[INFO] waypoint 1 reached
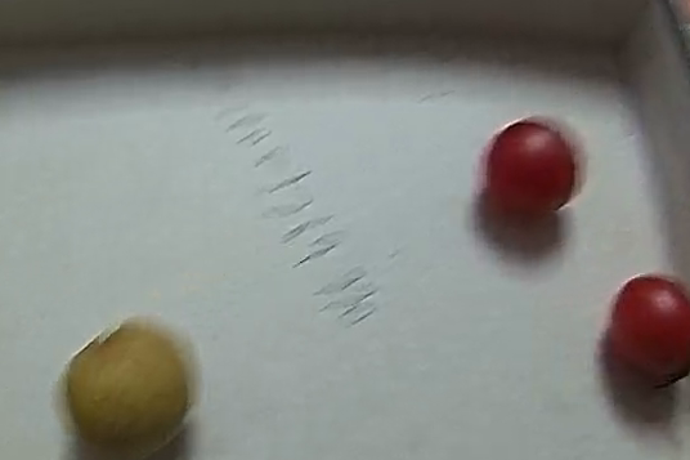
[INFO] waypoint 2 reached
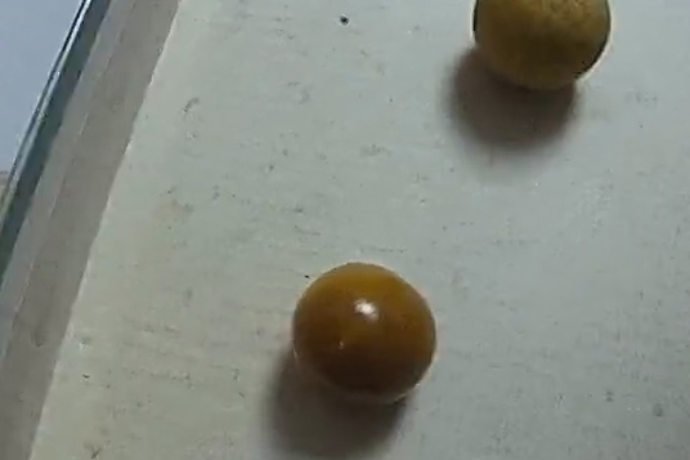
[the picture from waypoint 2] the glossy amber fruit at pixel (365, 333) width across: 0.023 metres
